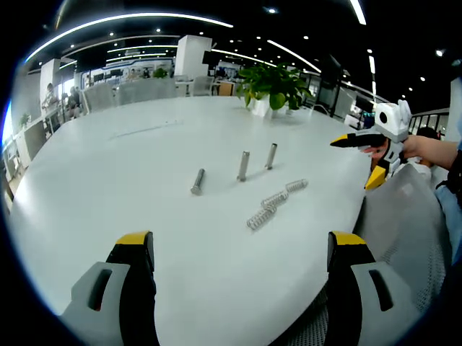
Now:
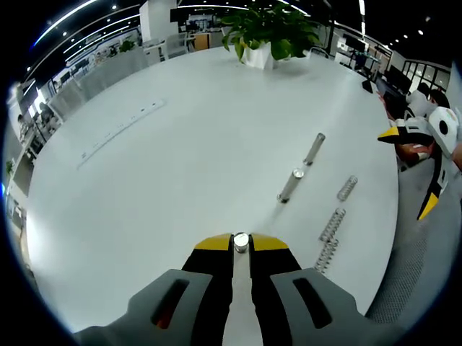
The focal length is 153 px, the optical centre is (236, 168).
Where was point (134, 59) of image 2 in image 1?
[164, 87]
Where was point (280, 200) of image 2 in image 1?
[238, 179]
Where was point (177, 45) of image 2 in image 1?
[202, 88]
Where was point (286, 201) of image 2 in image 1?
[243, 180]
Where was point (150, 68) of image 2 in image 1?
[176, 99]
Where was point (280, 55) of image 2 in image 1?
[275, 105]
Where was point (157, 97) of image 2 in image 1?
[178, 118]
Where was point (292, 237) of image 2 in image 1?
[238, 199]
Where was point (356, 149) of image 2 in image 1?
[319, 170]
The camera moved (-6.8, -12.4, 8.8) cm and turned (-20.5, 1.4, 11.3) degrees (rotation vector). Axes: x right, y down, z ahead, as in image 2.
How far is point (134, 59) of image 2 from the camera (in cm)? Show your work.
In image 1: (164, 87)
Lens distortion: too large to triangulate
Depth by eye ≈ 57.8 cm
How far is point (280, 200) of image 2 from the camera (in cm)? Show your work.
In image 1: (238, 179)
Lens distortion: small
Corrected for the turn = (238, 179) rotated by (20.5, -1.4, -11.3) degrees = (231, 123)
Disparity in y = 123 − 200 = -77 px
Pixels from centre = 123 − 168 = -45 px
Depth = (focal length × move down − pixels from centre × move ahead) / disparity = (153 × (-12.4) − (-45) × 8.8) / (-77) = (-1897.2 − (-396)) / (-77) = -1501.2 / (-77) = 19.5 cm
